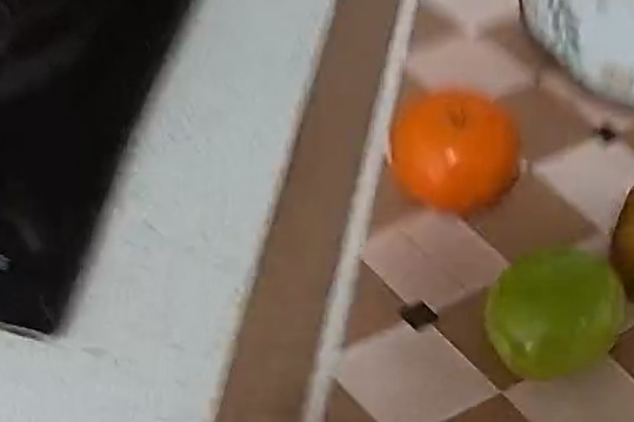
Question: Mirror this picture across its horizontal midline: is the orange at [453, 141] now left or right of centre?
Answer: right

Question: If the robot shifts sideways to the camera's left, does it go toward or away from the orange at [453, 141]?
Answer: away from

